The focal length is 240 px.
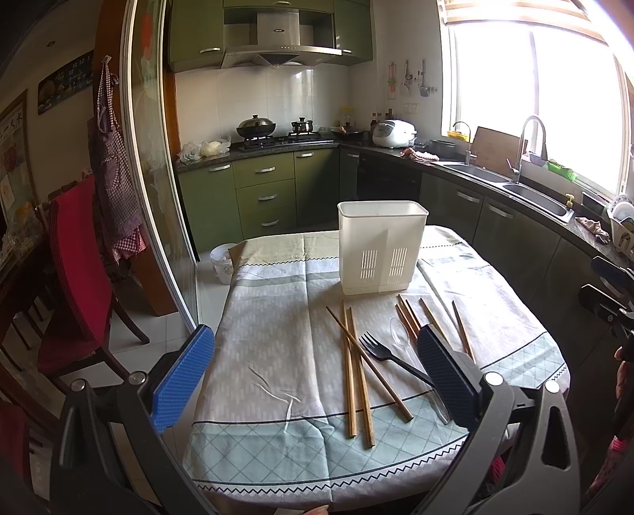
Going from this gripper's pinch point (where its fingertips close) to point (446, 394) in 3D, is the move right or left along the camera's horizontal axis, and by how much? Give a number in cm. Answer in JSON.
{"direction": "right", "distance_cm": 5.2}

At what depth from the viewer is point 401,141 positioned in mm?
1520

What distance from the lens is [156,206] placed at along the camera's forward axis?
2.889 feet

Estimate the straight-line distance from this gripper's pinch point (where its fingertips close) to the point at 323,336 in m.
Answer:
0.250

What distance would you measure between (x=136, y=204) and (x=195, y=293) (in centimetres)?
71.9

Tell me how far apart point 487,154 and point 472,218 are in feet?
2.044

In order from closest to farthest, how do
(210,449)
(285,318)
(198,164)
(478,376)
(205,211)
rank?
(478,376)
(210,449)
(285,318)
(198,164)
(205,211)

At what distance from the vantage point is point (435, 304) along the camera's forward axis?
404 mm

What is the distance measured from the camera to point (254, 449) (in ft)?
0.705

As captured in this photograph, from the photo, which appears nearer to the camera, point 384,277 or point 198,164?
point 384,277

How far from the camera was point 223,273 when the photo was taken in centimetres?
157.3

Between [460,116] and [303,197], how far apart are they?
1.454 meters

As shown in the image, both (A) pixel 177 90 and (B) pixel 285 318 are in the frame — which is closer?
(B) pixel 285 318

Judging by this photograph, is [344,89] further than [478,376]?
Yes

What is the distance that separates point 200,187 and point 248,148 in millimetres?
503

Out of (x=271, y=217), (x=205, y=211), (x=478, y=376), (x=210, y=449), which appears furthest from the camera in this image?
(x=271, y=217)

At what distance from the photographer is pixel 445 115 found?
1.398 m

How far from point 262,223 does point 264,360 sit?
5.570 feet

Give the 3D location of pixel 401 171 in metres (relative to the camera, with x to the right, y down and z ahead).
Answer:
(0.507, -0.519, 1.303)

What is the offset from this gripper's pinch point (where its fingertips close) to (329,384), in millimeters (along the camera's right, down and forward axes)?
(19, 131, 165)

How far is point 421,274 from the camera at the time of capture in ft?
1.595

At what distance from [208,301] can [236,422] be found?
1365 mm

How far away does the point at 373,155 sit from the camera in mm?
1483

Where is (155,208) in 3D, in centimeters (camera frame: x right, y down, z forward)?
(-67.2, -21.7, 85.2)

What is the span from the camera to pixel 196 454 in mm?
197

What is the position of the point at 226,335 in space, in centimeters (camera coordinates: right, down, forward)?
(-14.4, 12.4, 36.6)

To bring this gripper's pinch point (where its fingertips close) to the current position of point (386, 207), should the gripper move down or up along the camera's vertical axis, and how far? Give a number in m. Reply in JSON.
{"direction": "up", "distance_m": 0.125}
